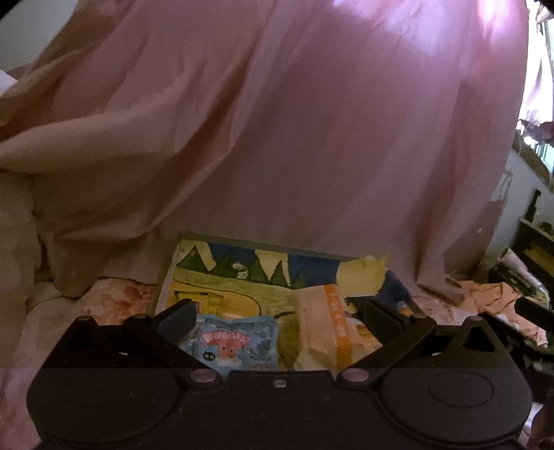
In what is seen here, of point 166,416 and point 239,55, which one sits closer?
point 166,416

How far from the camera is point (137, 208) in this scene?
30.7 centimetres

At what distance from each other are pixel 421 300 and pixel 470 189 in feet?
1.09

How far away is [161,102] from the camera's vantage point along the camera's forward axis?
24.9 centimetres

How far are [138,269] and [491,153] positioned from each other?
2.601 feet

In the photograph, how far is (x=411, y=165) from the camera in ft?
1.56

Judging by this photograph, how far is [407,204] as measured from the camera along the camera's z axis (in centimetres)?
53.5

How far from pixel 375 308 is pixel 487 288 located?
32.18 inches

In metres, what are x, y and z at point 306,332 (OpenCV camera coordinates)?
(0.025, 0.086, 0.227)

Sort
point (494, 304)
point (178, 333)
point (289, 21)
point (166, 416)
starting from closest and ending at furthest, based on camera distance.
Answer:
1. point (166, 416)
2. point (178, 333)
3. point (289, 21)
4. point (494, 304)

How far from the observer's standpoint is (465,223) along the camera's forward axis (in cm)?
56.1

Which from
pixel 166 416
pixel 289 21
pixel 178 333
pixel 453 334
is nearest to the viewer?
pixel 166 416

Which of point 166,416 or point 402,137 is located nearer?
point 166,416

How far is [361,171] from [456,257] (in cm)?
53.0

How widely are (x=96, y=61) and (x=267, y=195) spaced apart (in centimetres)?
37.3

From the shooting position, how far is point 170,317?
10.5 centimetres

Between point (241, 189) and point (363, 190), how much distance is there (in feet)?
0.74

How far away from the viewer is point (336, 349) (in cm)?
20.5

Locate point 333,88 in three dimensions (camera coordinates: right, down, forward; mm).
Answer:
(97, -270, 402)

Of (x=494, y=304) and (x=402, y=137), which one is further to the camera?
(x=494, y=304)

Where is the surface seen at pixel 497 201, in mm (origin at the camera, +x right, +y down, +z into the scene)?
(780, -132, 679)

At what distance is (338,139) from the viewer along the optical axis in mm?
430

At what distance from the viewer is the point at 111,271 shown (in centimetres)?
28.3
